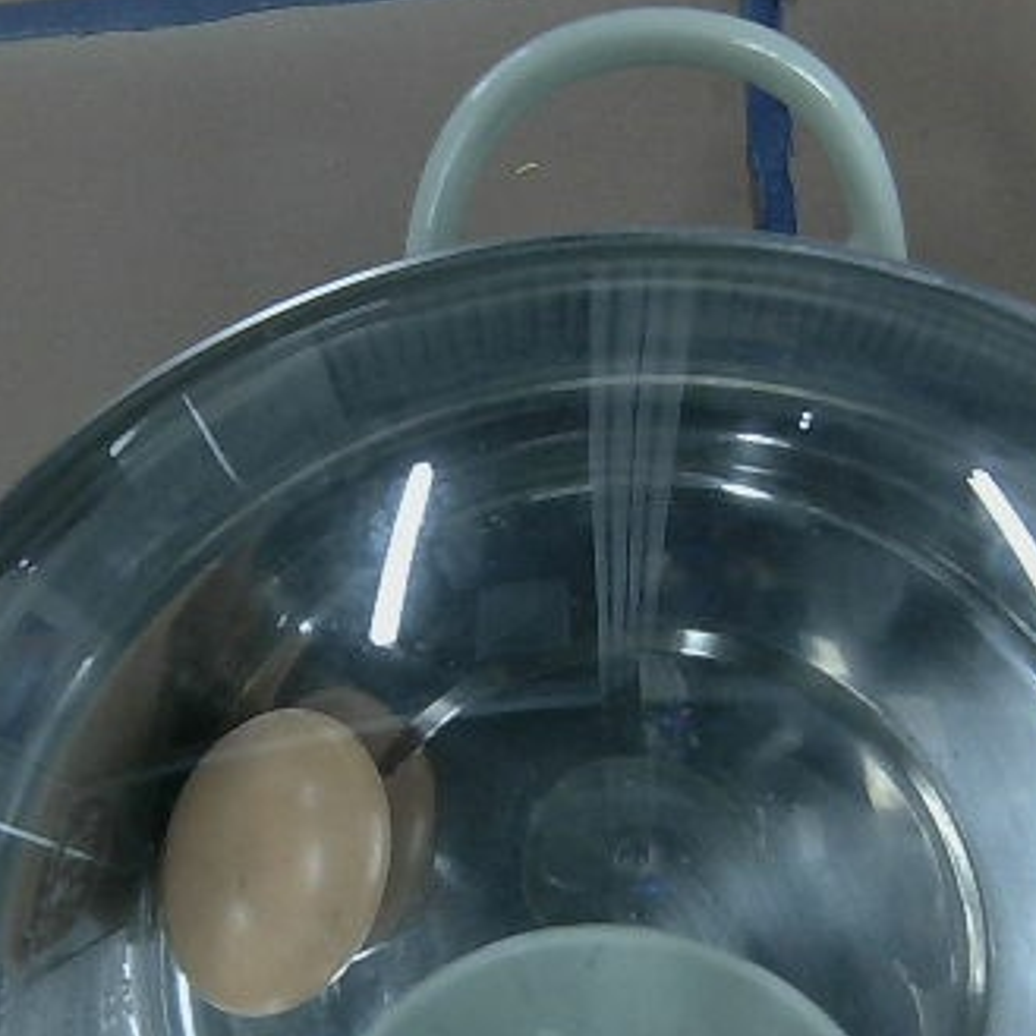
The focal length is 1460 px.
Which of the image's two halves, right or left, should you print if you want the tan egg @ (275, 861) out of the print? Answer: right
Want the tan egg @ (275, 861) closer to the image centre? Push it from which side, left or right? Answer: left
